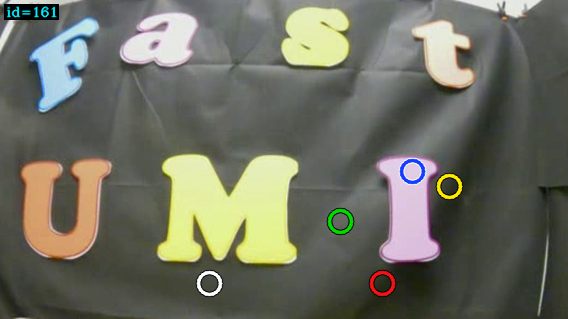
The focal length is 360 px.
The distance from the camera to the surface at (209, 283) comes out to 79.3 cm.
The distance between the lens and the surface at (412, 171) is 87.4 cm.
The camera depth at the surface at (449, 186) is 85.2 cm.
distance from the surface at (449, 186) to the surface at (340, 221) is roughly 31.6 cm
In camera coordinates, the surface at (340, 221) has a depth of 84.4 cm.
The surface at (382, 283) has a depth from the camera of 78.9 cm.
